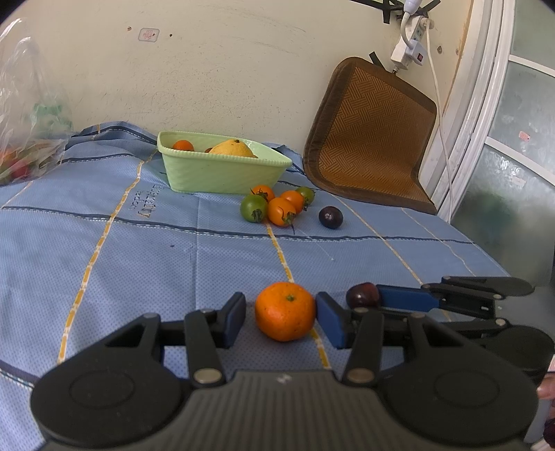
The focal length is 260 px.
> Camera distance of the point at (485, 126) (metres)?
0.47 m
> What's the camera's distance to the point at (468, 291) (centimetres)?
16 cm
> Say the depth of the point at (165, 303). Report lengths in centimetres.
15 cm
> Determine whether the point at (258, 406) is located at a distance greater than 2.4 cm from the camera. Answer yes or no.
Yes
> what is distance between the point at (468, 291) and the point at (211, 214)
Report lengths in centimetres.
24 cm
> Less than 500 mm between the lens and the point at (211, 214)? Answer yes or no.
Yes
